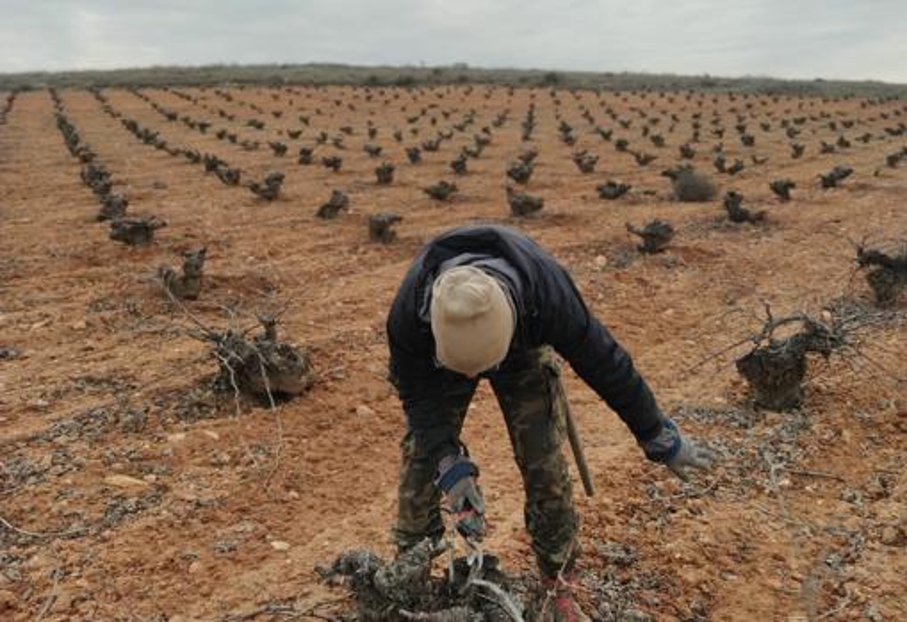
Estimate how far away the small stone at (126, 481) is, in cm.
399.4
